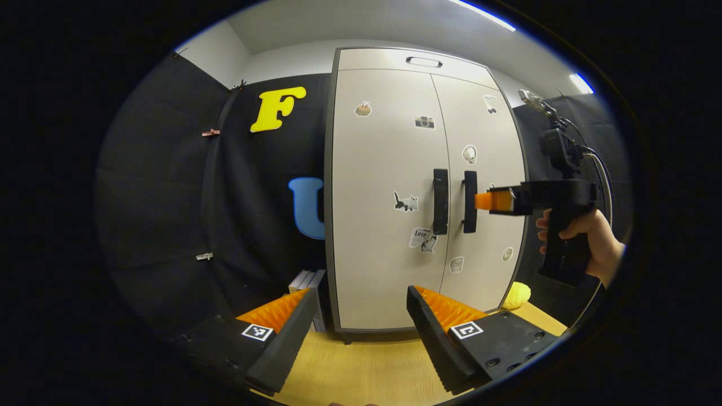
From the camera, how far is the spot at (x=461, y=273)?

Roughly 0.370 meters.

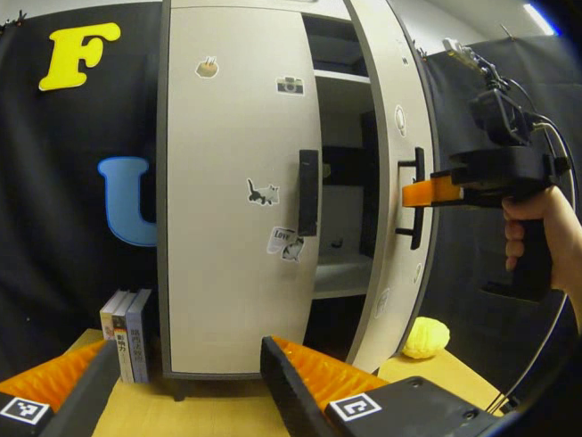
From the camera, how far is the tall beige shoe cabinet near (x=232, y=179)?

Roughly 0.438 meters.

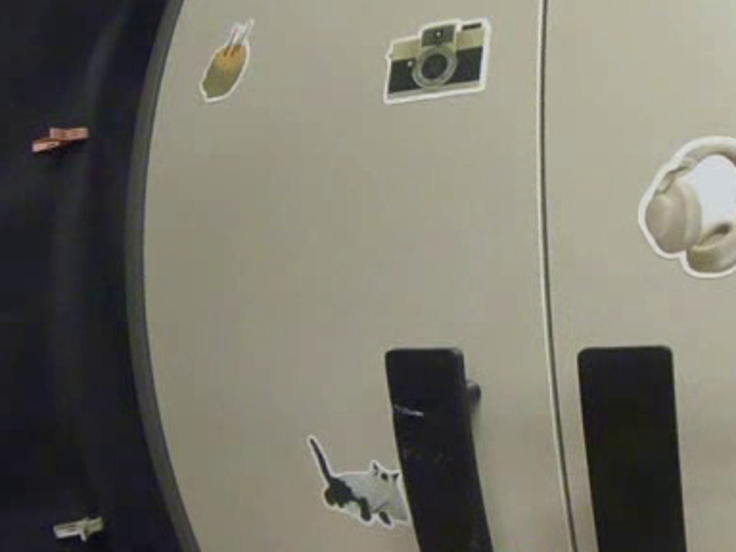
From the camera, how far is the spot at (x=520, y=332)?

Roughly 0.223 meters.

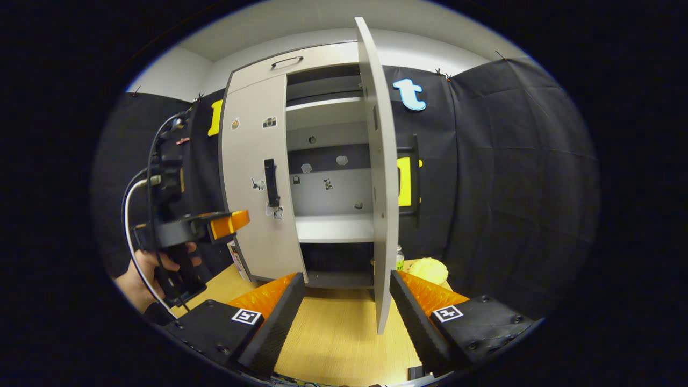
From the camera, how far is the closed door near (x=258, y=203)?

Roughly 0.469 meters.

